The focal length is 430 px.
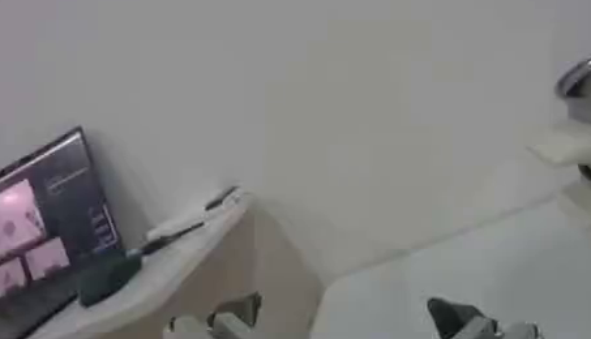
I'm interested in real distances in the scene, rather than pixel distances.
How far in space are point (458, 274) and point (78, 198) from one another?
2.241 ft

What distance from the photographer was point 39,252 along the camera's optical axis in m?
0.857

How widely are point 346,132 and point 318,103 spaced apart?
65 mm

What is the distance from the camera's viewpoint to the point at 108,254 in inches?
31.52

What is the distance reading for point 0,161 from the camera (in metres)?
0.899

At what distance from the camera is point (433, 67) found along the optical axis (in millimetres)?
653

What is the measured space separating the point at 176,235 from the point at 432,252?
0.418 metres

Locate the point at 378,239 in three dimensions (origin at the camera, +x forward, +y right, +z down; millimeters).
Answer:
(744, 148, 123)

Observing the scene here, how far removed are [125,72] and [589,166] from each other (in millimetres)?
716

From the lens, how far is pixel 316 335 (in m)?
0.639

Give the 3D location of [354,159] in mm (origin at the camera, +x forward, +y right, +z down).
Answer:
(721, 100, -16)

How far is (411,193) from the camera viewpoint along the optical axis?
27.96 inches

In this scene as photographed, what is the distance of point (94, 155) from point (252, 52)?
0.371 m

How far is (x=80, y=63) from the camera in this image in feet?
2.632

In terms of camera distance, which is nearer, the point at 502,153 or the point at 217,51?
the point at 502,153

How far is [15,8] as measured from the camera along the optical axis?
0.807 m

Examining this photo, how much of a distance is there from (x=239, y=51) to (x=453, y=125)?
0.365 meters

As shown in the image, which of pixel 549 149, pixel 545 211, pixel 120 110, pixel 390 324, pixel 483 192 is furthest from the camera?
pixel 120 110

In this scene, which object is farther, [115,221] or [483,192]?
[115,221]

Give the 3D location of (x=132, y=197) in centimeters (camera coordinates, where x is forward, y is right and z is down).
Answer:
(84.5, -31.1, 5.5)

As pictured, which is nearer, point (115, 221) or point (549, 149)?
point (549, 149)

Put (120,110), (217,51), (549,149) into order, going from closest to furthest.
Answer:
1. (549,149)
2. (217,51)
3. (120,110)

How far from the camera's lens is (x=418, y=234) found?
0.723 metres
